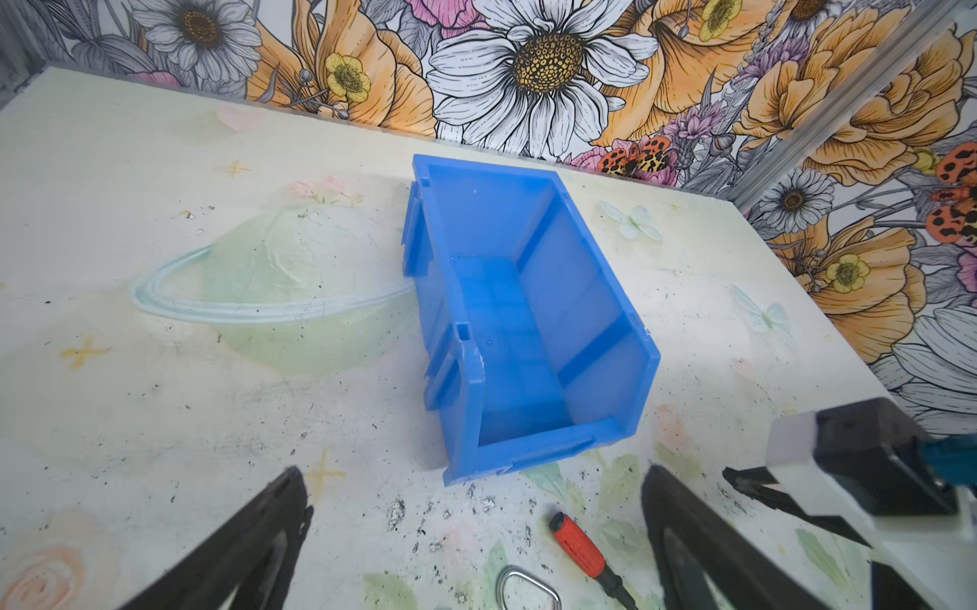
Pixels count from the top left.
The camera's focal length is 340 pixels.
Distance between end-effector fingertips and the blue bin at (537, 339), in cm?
Roughly 28.3 centimeters.
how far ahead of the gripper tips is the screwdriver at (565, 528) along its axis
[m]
Roughly 0.098 meters.
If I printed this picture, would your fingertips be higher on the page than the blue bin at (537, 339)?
No.
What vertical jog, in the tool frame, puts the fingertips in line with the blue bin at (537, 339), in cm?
11.9 centimeters down.
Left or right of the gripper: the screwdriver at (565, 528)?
Right.
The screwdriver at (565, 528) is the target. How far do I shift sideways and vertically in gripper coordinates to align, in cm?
6.9 centimeters right, 18.0 centimeters down.
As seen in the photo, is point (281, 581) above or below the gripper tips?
Below.
